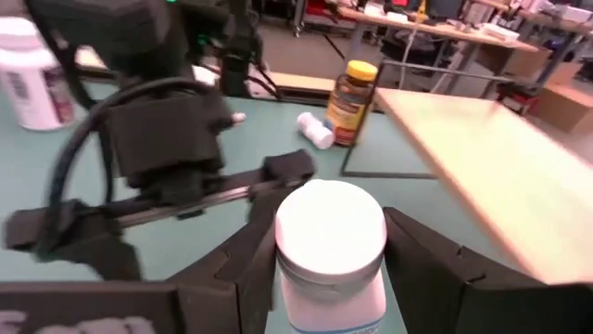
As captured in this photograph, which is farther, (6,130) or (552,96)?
(552,96)

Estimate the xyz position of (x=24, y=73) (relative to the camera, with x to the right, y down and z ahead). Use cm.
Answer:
(-32.9, -11.6, 36.0)

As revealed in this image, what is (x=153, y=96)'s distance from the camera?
0.154 meters

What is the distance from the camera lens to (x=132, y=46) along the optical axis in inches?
6.15

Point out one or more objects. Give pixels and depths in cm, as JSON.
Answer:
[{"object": "white-capped bottle", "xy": [331, 243], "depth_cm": 9.1}]

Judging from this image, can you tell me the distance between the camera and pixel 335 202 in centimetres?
10.2

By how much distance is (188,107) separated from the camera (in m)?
0.148

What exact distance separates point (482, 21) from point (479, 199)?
365.2cm

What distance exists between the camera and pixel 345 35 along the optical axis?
435.2 cm

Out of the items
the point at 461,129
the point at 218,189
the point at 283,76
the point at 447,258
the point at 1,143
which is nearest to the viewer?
the point at 447,258

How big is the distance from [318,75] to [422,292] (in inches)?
125.04

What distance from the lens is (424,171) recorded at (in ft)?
1.702

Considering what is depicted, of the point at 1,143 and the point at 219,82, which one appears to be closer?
the point at 1,143

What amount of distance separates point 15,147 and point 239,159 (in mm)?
278

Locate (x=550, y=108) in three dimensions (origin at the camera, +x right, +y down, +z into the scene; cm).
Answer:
(277.5, -67.1, 325.2)

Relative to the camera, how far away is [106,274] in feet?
0.568

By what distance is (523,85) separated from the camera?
3.091m

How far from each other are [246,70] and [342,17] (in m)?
1.894
